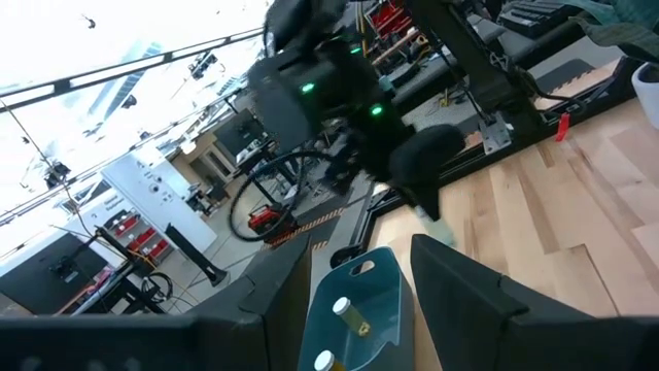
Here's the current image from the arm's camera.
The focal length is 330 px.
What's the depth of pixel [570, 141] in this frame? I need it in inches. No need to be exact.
21 in

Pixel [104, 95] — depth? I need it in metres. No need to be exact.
4.43 m

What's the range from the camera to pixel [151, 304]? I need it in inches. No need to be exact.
121 in

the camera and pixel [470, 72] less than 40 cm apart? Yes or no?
no

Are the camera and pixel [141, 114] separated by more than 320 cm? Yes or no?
yes

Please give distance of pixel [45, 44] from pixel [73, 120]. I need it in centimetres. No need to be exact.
115 cm

